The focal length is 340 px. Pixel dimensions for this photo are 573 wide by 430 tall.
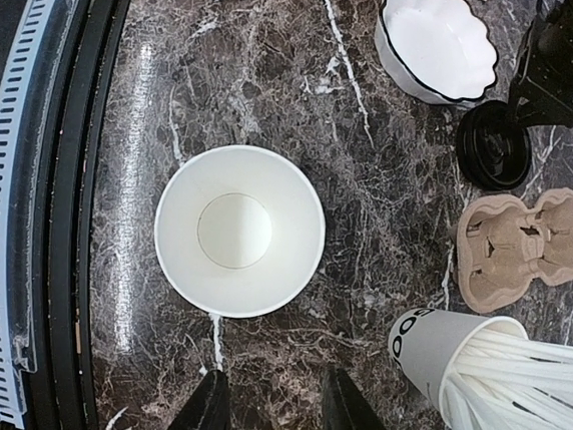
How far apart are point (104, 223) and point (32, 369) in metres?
0.16

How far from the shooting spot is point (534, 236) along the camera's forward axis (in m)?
0.29

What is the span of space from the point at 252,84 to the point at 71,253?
0.22 metres

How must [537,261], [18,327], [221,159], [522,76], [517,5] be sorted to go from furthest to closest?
[517,5] > [537,261] > [18,327] > [522,76] > [221,159]

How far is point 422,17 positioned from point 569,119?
195 millimetres

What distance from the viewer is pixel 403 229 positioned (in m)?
0.30

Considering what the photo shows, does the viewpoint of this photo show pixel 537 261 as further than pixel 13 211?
Yes

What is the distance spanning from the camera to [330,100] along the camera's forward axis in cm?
29.8

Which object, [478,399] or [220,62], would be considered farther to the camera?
[220,62]

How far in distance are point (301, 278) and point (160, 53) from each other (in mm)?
235

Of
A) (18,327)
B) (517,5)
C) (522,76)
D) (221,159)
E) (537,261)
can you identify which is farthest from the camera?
(517,5)

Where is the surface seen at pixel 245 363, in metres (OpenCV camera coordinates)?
(-0.034, 0.127, 0.274)

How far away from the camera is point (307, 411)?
0.923ft

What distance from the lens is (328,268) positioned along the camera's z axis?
290 millimetres

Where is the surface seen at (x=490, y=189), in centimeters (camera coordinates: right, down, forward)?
(20.4, -2.4, 30.2)

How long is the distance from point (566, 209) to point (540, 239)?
8.3 cm

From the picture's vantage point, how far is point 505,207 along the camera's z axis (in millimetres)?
282

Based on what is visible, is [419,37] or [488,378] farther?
[419,37]

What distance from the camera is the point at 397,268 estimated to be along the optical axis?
0.989 ft

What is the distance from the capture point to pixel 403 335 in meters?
0.27

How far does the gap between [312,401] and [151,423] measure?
0.489ft

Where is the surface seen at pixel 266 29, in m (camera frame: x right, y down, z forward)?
(-0.017, -0.174, 0.291)

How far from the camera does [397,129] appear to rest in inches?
12.12
